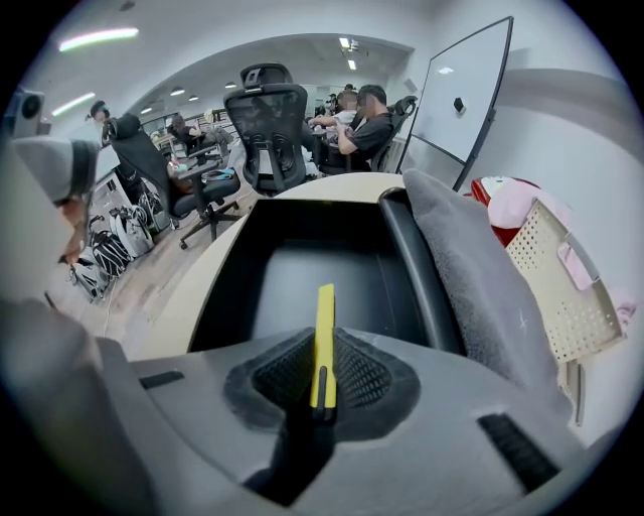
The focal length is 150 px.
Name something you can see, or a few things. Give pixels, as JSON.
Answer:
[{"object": "utility knife", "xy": [324, 327]}]

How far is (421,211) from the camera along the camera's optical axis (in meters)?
0.10

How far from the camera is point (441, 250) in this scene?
0.257 ft

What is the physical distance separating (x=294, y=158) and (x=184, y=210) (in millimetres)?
796

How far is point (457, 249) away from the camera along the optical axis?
0.242 ft

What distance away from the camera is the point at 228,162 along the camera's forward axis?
915 mm

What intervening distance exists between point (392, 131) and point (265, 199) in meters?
1.24

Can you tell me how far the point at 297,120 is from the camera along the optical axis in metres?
0.67

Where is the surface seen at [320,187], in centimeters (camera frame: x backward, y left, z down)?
(-29.0, 0.6, -13.3)

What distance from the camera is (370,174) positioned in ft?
1.21

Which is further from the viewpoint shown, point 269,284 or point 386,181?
point 386,181

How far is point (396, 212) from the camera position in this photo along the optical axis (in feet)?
0.39

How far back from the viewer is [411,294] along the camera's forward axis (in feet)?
0.27

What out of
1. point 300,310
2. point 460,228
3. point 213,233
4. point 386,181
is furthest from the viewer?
point 213,233

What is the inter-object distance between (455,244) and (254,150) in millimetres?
1155

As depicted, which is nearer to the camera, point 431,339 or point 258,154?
point 431,339

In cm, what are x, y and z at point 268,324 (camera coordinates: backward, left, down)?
(-12.0, 4.8, 6.1)

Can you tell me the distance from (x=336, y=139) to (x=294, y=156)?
452 millimetres
